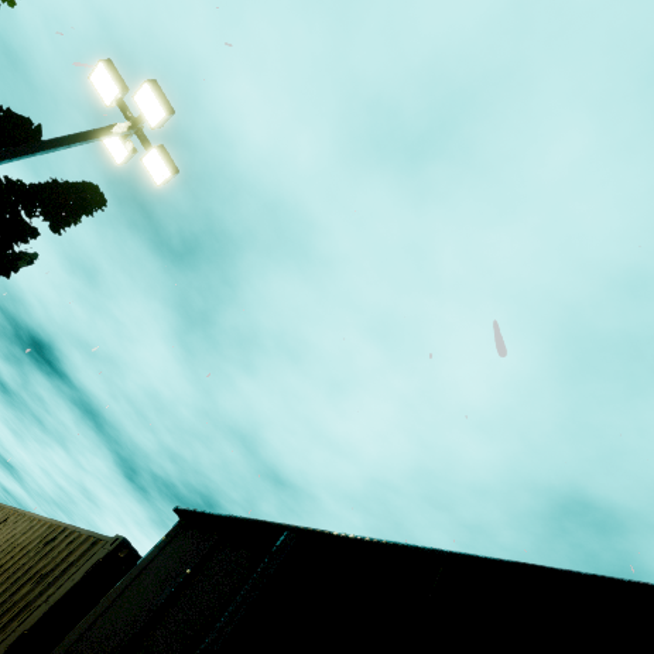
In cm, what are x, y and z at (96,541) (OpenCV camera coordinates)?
(-245, 232, 510)

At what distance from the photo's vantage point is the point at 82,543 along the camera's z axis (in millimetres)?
5261

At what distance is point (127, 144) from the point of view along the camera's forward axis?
1046 cm

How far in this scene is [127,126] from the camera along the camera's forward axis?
32.2 ft

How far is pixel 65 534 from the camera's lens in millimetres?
5706

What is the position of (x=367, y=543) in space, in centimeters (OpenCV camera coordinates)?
(23, 116, 240)

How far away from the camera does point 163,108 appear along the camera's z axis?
9150 mm

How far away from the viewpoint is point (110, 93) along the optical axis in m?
9.79

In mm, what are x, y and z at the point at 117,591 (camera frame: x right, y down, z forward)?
(-1500, 1924, 3417)

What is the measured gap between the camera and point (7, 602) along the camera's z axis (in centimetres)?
495

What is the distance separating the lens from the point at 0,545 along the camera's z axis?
660 cm

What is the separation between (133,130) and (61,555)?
8.21 m

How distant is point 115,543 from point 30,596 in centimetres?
97

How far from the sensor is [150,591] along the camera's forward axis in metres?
3.23
